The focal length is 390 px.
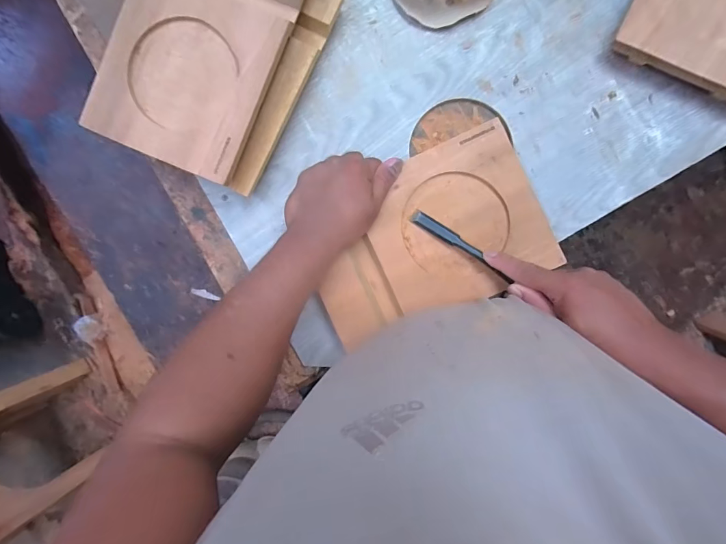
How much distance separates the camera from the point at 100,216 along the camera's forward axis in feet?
4.775

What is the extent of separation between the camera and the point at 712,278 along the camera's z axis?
49.74 inches

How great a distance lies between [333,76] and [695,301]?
1.414 meters

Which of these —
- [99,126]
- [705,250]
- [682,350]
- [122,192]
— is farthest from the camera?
[122,192]

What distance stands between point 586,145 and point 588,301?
20.7 cm

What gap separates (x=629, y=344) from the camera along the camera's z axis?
1.051 feet

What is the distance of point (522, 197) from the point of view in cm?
40.8

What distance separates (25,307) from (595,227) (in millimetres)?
2039

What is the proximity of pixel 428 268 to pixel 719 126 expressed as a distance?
35.7 cm

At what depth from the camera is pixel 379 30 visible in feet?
1.492

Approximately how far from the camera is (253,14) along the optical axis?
0.391 m

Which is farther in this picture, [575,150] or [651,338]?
[575,150]

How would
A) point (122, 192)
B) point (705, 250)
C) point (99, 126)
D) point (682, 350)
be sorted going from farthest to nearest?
point (122, 192), point (705, 250), point (99, 126), point (682, 350)

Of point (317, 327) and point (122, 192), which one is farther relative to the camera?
point (122, 192)

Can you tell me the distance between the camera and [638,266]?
128.7 cm

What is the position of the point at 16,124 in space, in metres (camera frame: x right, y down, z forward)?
(-1.214, -0.517, 1.360)

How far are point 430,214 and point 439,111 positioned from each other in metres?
0.133

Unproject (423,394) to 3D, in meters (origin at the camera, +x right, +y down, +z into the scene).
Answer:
(0.034, 0.070, 0.220)

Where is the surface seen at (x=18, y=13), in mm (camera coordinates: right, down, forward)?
(-1233, -927, 1390)

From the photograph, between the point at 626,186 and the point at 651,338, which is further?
the point at 626,186

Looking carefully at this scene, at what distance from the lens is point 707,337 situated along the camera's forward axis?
4.056 feet

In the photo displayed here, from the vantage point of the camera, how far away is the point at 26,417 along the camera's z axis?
53.21 inches

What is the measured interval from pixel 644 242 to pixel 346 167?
4.248ft
